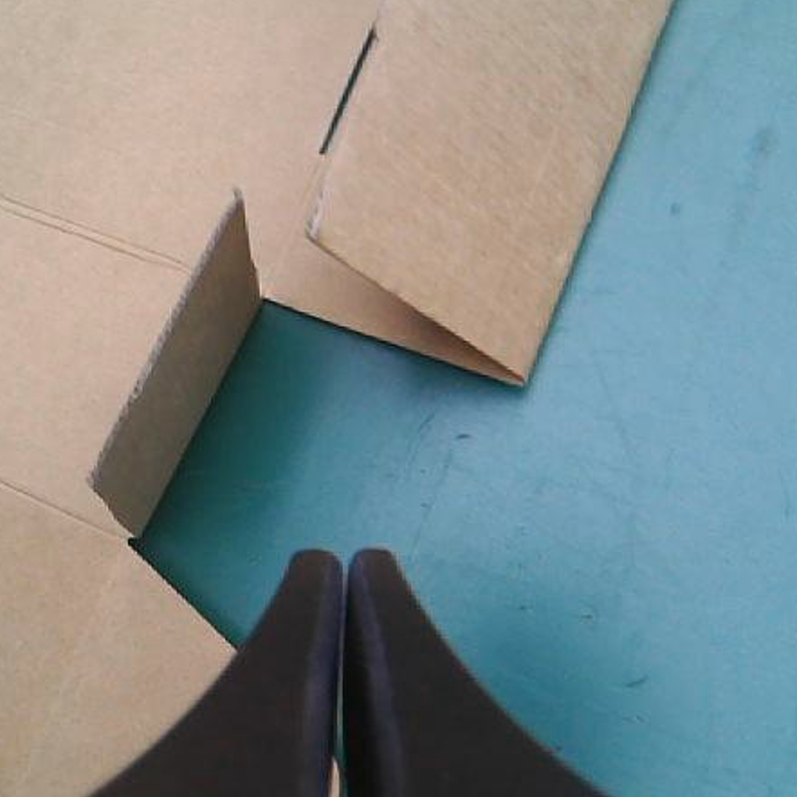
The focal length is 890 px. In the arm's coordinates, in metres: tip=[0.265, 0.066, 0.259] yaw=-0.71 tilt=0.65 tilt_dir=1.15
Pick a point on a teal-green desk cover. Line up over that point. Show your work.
Teal-green desk cover: pixel (655, 540)
Where the gripper would land: (446, 619)
Gap right in the picture ≈ 0.066 m
Gap up in the picture ≈ 0.025 m
Picture right, in the arm's axes = (cos(yaw), sin(yaw)) = (cos(-0.71), sin(-0.71)) = (0.758, -0.652)
Picture up, in the arm's axes = (-sin(yaw), cos(yaw)) = (0.652, 0.758)
Move = gap right · picture right + gap up · picture up = 0.066 · (0.758, -0.652) + 0.025 · (0.652, 0.758) = (0.066, -0.024) m
Goal = tip + move = (0.265, 0.066) + (0.066, -0.024) = (0.331, 0.042) m
Distance to move = √(0.066² + (-0.024)²) = 0.070 m
Lined up before the move (within 0.02 m)? 0.070 ≥ 0.02, so no
